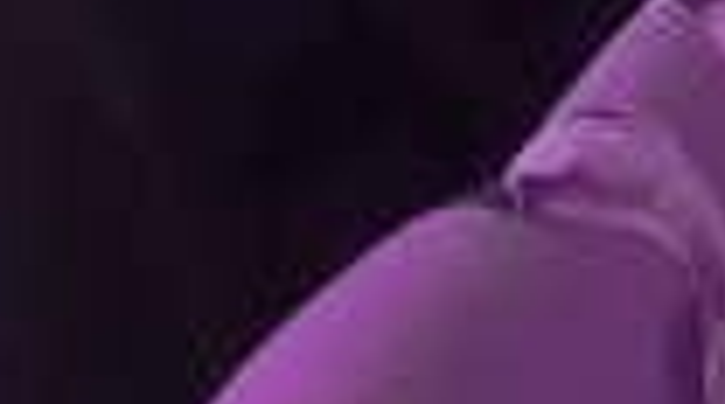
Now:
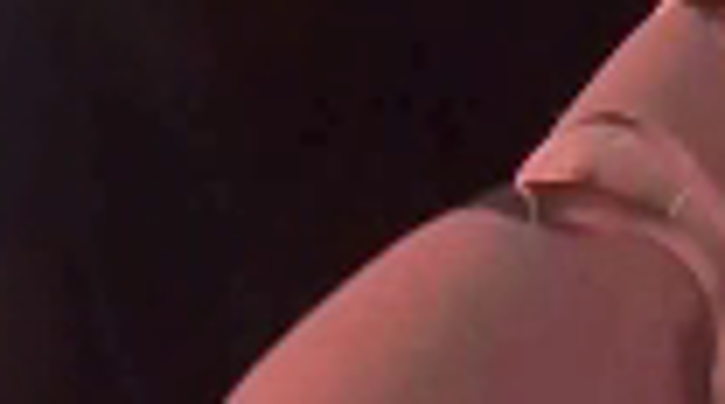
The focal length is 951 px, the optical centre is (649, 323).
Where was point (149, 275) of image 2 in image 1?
[121, 293]
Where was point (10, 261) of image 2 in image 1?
out of view
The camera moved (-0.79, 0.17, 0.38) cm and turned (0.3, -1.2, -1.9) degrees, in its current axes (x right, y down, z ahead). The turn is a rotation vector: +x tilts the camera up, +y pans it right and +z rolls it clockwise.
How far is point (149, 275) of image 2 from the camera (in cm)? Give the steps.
Match in image 1: (121, 293)
Lens distortion: too large to triangulate
Depth by eye ≈ 64.7 cm
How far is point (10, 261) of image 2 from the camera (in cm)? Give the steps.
Match in image 1: out of view, so can't triangulate
Depth by eye ≈ 70.2 cm
